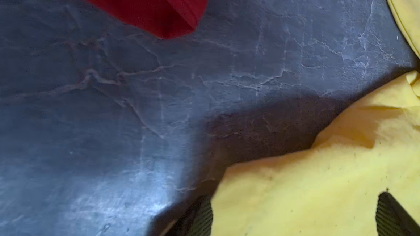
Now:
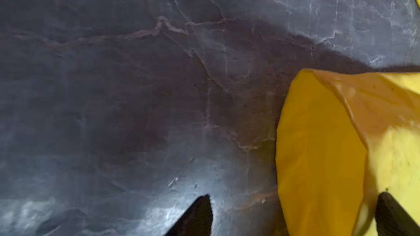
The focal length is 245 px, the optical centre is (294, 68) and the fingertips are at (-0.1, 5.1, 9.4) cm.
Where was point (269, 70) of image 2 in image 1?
[210, 113]
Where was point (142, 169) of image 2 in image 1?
[68, 221]
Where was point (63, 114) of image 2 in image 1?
out of view
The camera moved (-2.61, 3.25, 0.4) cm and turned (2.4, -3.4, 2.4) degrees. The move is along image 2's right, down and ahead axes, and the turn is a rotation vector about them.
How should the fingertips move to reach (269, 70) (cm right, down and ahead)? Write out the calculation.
Match in image 1: (210, 113)
Lens distortion: small
Without the rotation = (210, 113) rotated by (-2.4, 3.4, -2.4) degrees = (227, 126)
Disparity in y = 126 - 70 = 56 px
Pixels from centre = 126 - 68 = 58 px
Depth = (focal length * move down - pixels from centre * move ahead) / disparity = (245 * 3.25 - 58 * 0.4) / 56 = (796.25 - 23.2) / 56 = 773.05 / 56 = 13.8 cm
Right of the camera = (x - centre x) * depth / focal length = (269 - 294) * 13.8 / 245 = -1.4 cm
Down from the camera = (y - centre y) * depth / focal length = (70 - 68) * 13.8 / 245 = 0.1 cm
From the fingertips = (right, down, depth) - fingertips = (-1.4, 0.1, 13.8) - (-0.1, 5.1, 9.4) = (-1.3, -5.0, 4.4) cm
Would the fingertips close on that exact spot? no
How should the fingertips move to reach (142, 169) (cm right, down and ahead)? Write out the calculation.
Match in image 1: (68, 221)
Lens distortion: small
Without the rotation = (68, 221) rotated by (-2.4, 3.4, -2.4) degrees = (94, 236)
Disparity in y = 236 - 169 = 67 px
Pixels from centre = 236 - 68 = 168 px
Depth = (focal length * move down - pixels from centre * move ahead) / disparity = (245 * 3.25 - 168 * 0.4) / 67 = (796.25 - 67.2) / 67 = 729.05 / 67 = 10.9 cm
Right of the camera ~ -6.7 cm
Down from the camera ~ 4.2 cm
From the fingertips = (right, down, depth) - fingertips = (-6.7, 4.2, 10.9) - (-0.1, 5.1, 9.4) = (-6.6, -0.9, 1.5) cm
Would the fingertips close on that exact spot? no
